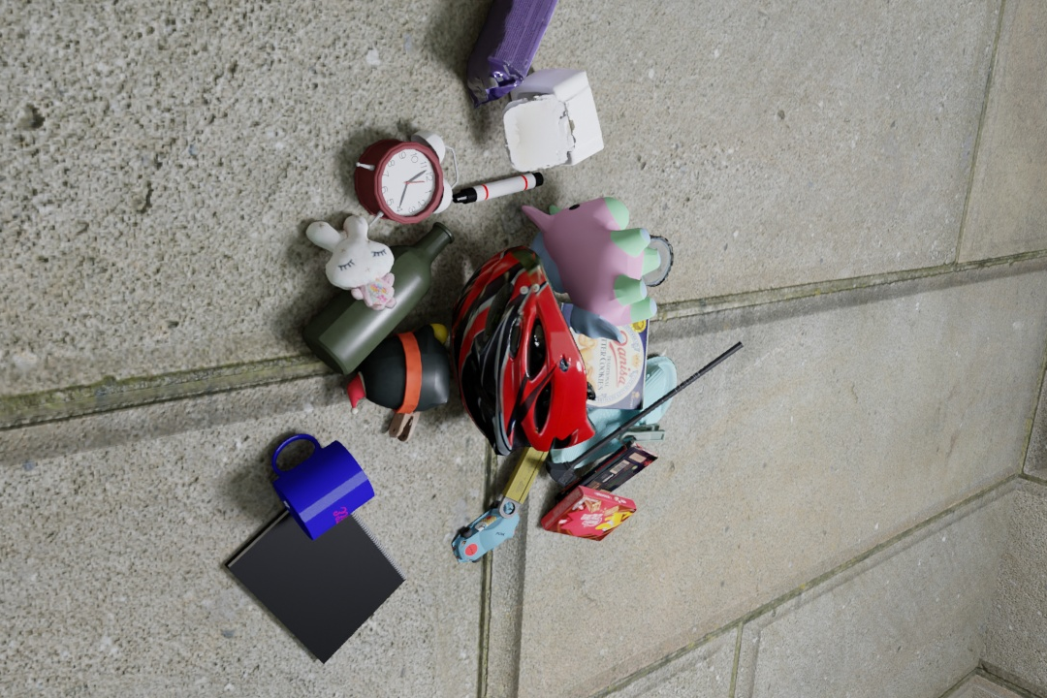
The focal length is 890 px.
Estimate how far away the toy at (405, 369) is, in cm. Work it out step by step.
Opposite edges: (348, 383), (450, 382)
Real size ≈ 11.9 cm
Apparent size = sqrt((450 - 348)^2 + (383 - 382)^2) = 102 px
Distance from the camera = focal length * real size / apparent size = 890 * 11.9 / 102 = 103.8 cm
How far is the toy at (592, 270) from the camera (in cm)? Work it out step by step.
Opposite edges: (521, 208), (654, 315)
Real size ≈ 21.3 cm
Apparent size = sqrt((654 - 521)^2 + (315 - 208)^2) = 171 px
Distance from the camera = focal length * real size / apparent size = 890 * 21.3 / 171 = 110.9 cm
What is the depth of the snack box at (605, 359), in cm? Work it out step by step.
Opposite edges: (622, 325), (622, 409)
Real size ≈ 11.7 cm
Apparent size = 409 - 325 = 84 px
Distance from the camera = focal length * real size / apparent size = 890 * 11.7 / 84 = 124.0 cm
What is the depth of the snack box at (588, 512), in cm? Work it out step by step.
Opposite edges: (540, 523), (635, 506)
Real size ≈ 14.6 cm
Apparent size = sqrt((635 - 540)^2 + (523 - 506)^2) = 97 px
Distance from the camera = focal length * real size / apparent size = 890 * 14.6 / 97 = 134.0 cm
